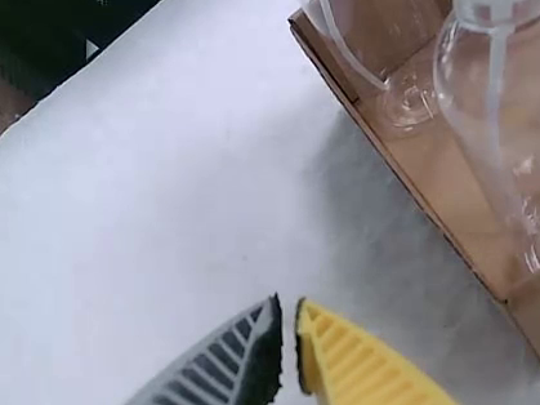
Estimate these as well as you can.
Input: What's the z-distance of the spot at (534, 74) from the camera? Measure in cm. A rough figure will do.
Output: 10
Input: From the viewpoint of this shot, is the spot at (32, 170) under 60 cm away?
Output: Yes
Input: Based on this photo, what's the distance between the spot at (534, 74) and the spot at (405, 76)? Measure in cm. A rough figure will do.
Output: 12
